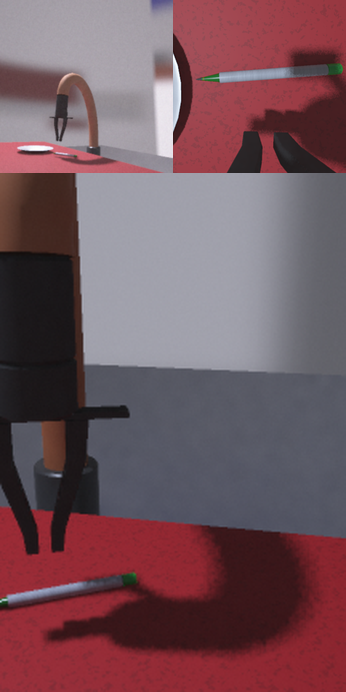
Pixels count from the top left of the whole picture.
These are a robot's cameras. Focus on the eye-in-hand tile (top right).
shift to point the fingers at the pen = right by 1.8 centimeters; up by 3.6 centimeters
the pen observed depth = 17.9 centimeters
